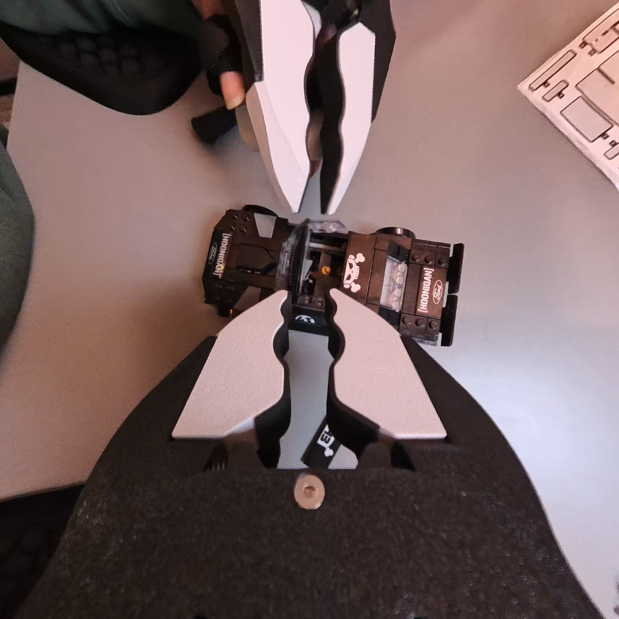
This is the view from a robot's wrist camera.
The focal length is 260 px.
* **the spot at (135, 385) vs the spot at (218, 396) farther:** the spot at (135, 385)
* **the spot at (39, 481) vs the spot at (81, 145) nearer camera:** the spot at (39, 481)
* **foreground pick, the grey table at (502, 218) vs the spot at (538, 510):** the spot at (538, 510)
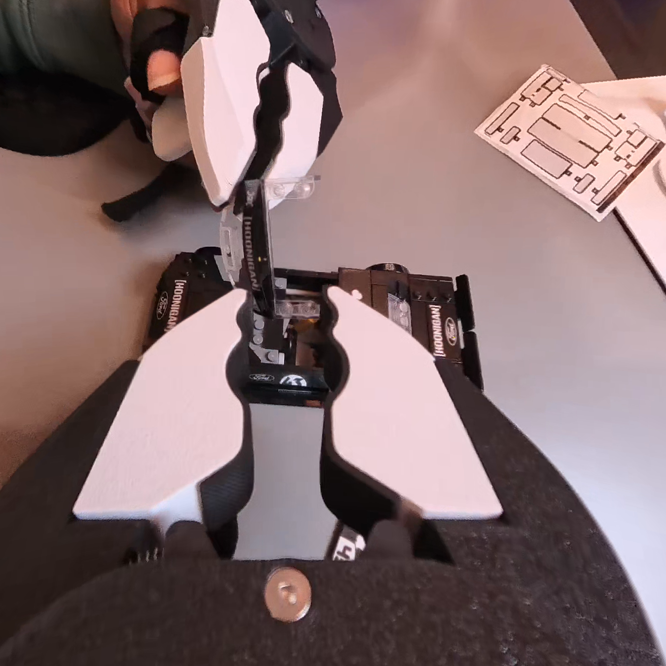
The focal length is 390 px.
* **the spot at (393, 69) vs the spot at (541, 432) farther:** the spot at (393, 69)
* **the spot at (68, 251) vs the black sticker strip at (257, 242) nearer camera:** the black sticker strip at (257, 242)
* **foreground pick, the spot at (637, 256) vs the spot at (325, 366):** the spot at (325, 366)
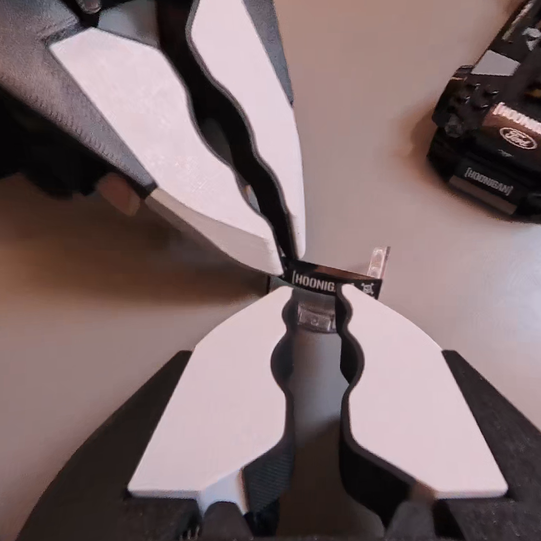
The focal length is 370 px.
* **the spot at (279, 169) vs the spot at (44, 237) farther:** the spot at (44, 237)
* **the spot at (190, 182) vs the spot at (281, 23) nearer camera:** the spot at (190, 182)
* **foreground pick, the spot at (199, 293) vs the spot at (183, 21):** the spot at (183, 21)
